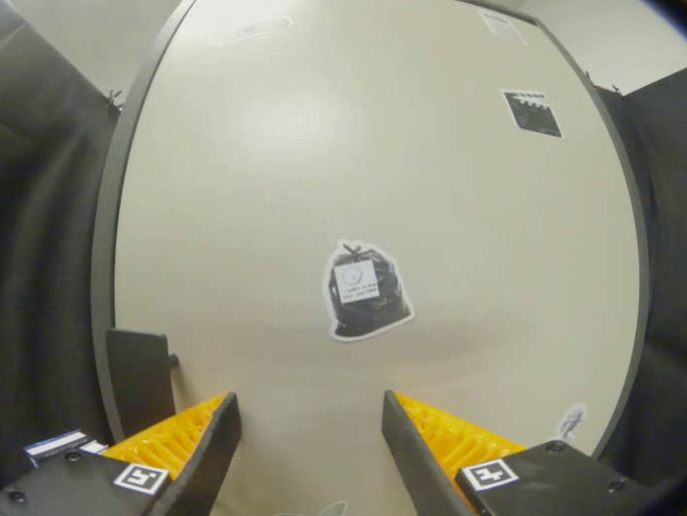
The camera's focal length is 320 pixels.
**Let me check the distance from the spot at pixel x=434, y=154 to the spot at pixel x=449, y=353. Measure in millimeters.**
Straight line: 125 millimeters.

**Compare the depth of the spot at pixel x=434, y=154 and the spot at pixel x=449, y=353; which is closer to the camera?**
It's the spot at pixel x=449, y=353.

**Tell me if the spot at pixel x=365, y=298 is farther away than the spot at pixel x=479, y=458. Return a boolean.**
True

